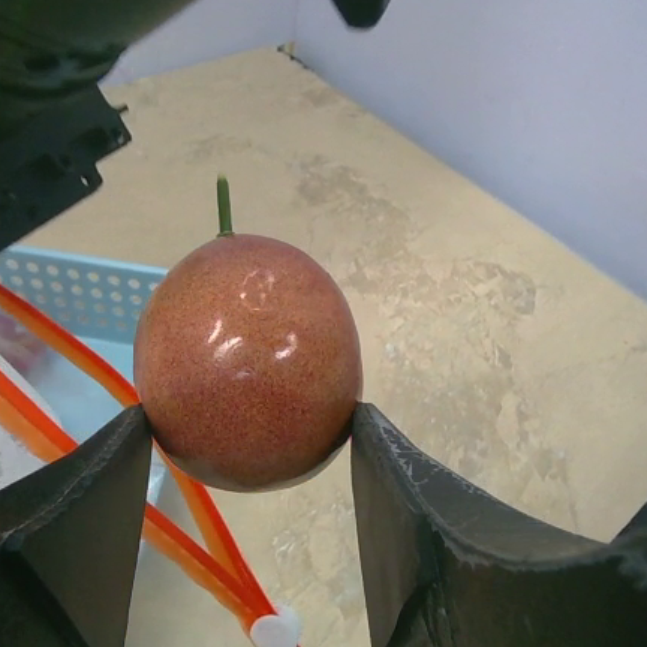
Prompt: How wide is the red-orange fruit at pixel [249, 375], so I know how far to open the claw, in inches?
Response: About 2.1 inches

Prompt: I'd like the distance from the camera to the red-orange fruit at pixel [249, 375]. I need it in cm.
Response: About 12.1 centimetres

